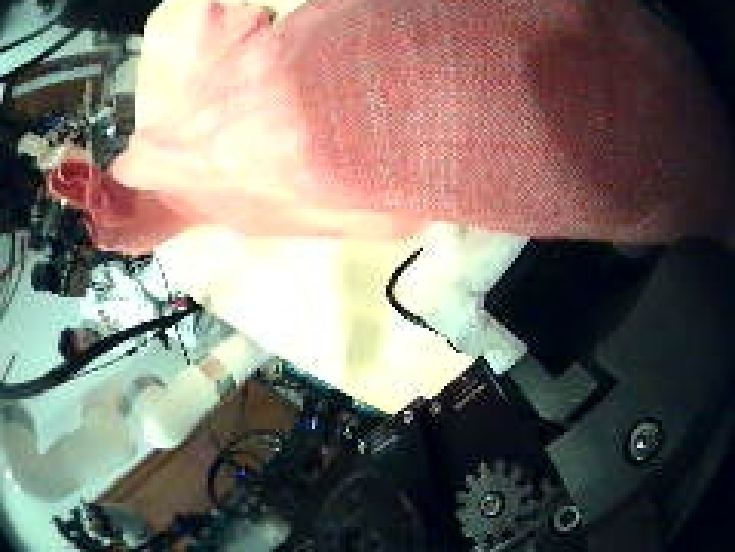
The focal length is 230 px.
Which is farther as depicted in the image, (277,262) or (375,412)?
(375,412)

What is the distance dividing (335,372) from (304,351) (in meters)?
0.063

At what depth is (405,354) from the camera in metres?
0.284

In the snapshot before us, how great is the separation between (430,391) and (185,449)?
5.484 ft

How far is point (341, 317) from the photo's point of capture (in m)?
0.301

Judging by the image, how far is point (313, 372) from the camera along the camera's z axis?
38.2 centimetres

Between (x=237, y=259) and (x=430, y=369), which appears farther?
(x=237, y=259)

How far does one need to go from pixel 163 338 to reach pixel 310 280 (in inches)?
69.48

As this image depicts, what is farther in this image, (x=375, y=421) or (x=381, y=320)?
(x=375, y=421)

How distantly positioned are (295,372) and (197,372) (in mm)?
223

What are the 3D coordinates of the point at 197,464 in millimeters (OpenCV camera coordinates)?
(-1017, 1205, 930)

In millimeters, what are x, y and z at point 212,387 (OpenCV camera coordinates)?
(-283, 213, 345)

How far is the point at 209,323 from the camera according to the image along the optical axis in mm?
1172

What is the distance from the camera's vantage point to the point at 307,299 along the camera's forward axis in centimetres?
31.3

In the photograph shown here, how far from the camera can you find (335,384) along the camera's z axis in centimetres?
37.1

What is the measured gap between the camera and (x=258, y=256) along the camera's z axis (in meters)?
0.320

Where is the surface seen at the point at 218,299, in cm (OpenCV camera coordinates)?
(-31.1, 4.9, 42.5)

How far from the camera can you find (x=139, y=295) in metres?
0.975

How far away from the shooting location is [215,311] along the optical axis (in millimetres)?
455

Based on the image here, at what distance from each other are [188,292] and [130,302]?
3.470ft

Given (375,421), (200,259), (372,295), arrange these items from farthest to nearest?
(375,421), (200,259), (372,295)

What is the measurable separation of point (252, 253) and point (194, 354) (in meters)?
1.884

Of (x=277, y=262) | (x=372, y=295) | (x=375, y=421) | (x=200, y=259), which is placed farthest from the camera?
(x=375, y=421)
